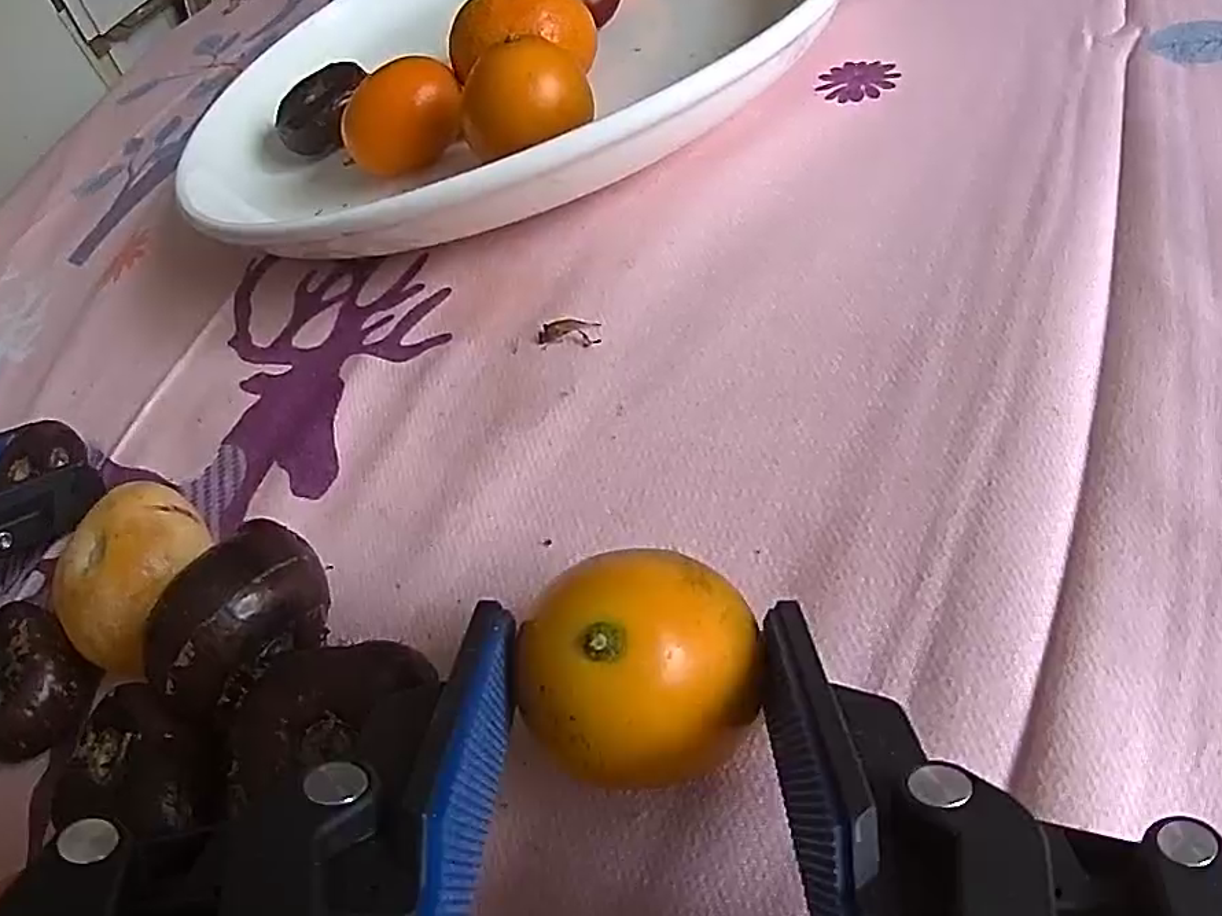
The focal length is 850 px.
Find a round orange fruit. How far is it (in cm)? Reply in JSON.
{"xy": [639, 663], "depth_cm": 10.5}
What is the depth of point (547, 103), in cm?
21.2
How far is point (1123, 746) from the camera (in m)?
0.104
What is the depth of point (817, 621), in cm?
13.6
